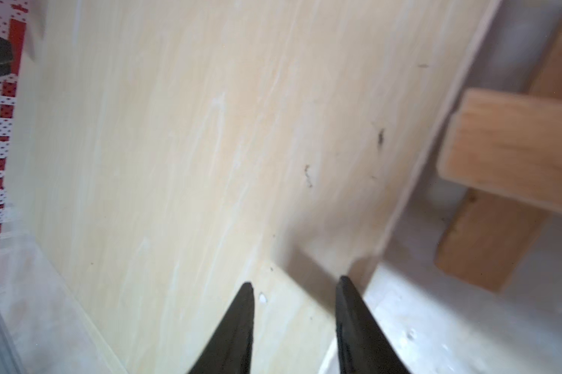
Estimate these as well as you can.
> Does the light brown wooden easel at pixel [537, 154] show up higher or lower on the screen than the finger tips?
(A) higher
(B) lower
A
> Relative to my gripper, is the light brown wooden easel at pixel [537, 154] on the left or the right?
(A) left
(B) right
B
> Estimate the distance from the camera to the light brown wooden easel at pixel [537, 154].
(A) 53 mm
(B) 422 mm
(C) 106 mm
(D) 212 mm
A
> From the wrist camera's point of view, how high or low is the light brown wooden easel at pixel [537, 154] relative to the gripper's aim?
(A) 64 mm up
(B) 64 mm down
A
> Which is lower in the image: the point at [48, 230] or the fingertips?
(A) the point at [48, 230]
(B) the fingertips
B
